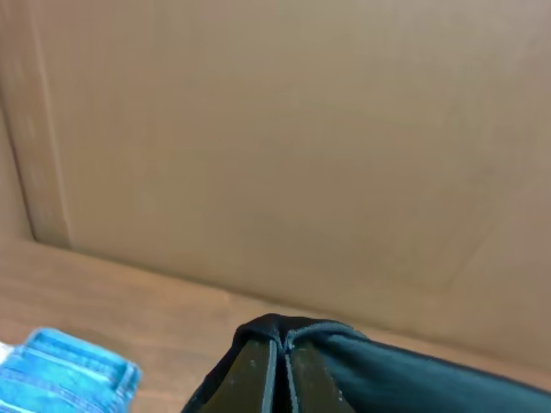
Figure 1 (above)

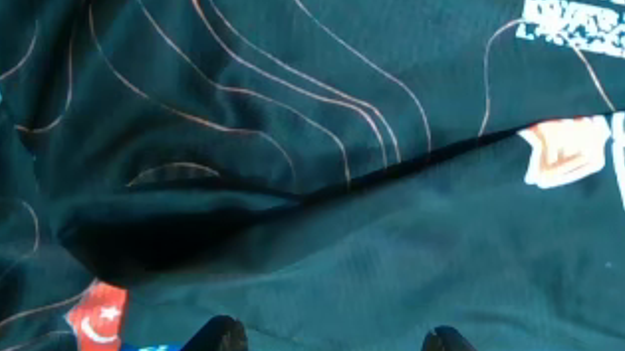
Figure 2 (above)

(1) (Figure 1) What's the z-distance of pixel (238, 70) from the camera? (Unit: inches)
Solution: 22.1 in.
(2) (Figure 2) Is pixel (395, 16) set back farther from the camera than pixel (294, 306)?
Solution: No.
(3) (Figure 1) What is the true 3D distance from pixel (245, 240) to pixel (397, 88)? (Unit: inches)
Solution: 16.0 in.
